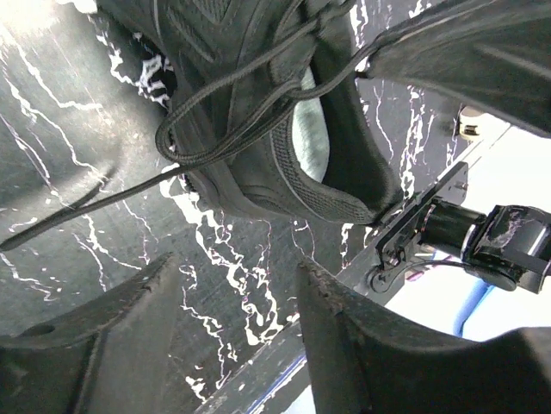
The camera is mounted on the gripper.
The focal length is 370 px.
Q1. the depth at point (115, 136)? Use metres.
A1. 0.202

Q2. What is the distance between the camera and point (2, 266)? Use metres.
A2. 0.181

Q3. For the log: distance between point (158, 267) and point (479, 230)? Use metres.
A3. 0.432

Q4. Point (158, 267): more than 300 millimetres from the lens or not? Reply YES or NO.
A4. NO

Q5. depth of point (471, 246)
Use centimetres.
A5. 44.8

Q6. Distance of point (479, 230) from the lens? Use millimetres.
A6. 450

